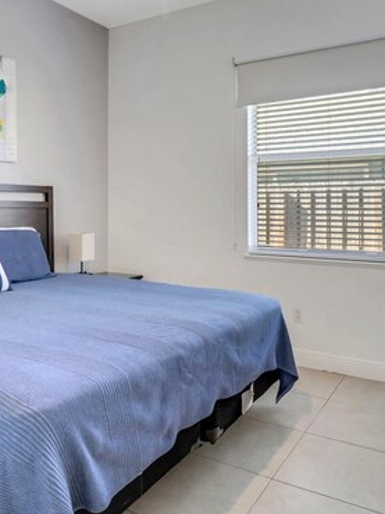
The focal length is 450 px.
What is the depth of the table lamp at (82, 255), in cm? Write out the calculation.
Endpoints: (82, 232), (82, 273)
True size ≈ 34.0 cm
Size in the image = 273 - 232 = 41 px
Distance from the camera = focal length × true size / size in the image = 450 × 34.0 / 41 = 373.2 cm
